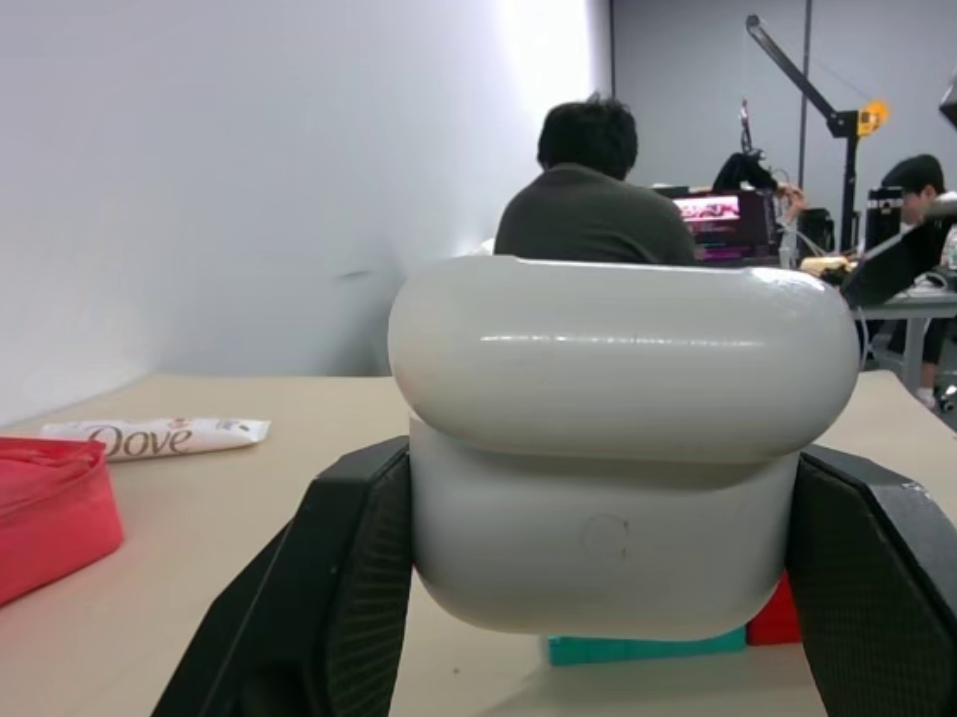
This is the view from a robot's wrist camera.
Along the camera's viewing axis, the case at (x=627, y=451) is 7.8 centimetres out.
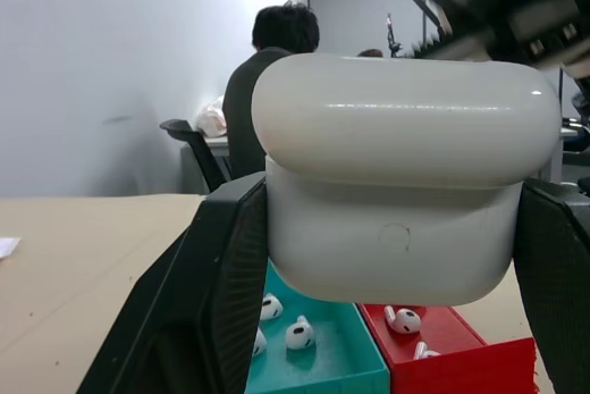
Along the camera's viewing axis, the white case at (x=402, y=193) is 8.4 centimetres out.
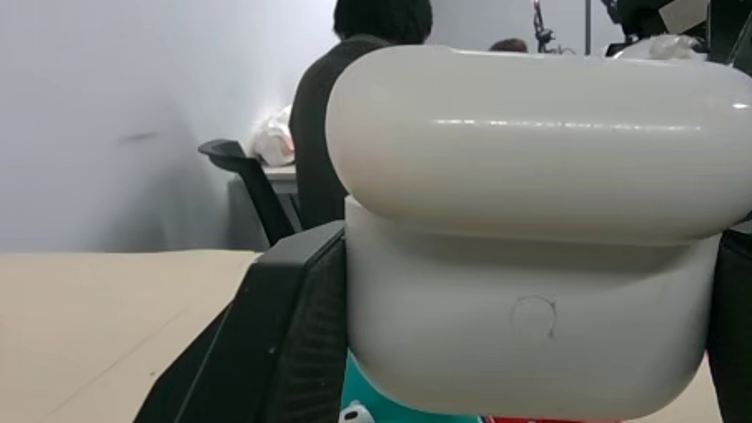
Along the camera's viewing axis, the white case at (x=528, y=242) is 8.4 centimetres out.
